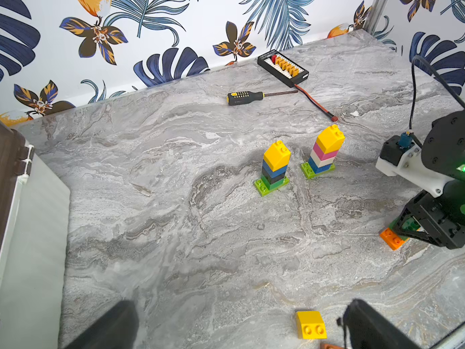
Input: If this image were projected onto a see-through screen, is the yellow top brick located at (331, 139) on the left or right for viewers on the projector's side?
A) right
B) left
Output: A) right
Input: Rotate the picture 90 degrees clockwise: which edge, bottom or top, is the yellow top brick located at (331, 139) now closer to?
A) top
B) bottom
Output: B) bottom
